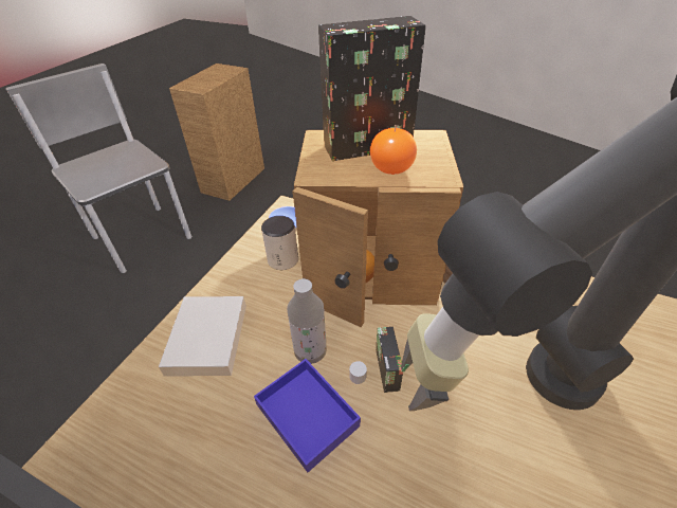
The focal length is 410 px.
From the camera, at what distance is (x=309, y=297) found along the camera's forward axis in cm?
67.7

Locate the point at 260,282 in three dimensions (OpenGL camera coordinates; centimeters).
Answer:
(-17.6, -6.4, -92.9)

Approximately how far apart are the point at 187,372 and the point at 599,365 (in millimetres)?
679

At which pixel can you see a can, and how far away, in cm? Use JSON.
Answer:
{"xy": [280, 242], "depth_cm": 89.3}

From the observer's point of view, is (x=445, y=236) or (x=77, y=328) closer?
(x=445, y=236)

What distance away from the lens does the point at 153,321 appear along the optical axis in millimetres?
1891

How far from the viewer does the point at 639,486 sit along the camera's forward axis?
0.61 metres

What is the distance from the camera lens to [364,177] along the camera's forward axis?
708mm

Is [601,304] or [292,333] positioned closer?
[601,304]

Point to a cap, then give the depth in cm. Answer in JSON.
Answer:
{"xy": [358, 373], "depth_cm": 72.7}

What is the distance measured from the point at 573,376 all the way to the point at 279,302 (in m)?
0.56

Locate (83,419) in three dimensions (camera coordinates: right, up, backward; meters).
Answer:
(-0.437, -0.283, -0.702)

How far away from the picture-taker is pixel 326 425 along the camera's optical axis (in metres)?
0.68

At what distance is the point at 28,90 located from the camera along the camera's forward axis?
1.80m

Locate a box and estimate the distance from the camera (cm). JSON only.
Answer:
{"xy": [368, 80], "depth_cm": 66.7}

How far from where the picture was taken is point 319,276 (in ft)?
2.60

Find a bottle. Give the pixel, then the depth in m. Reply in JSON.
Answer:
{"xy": [307, 323], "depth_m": 0.688}

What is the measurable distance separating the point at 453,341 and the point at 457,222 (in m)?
0.14

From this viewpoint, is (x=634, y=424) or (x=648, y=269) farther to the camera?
(x=634, y=424)

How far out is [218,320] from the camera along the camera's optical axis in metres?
0.81

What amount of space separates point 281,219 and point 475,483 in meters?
0.61
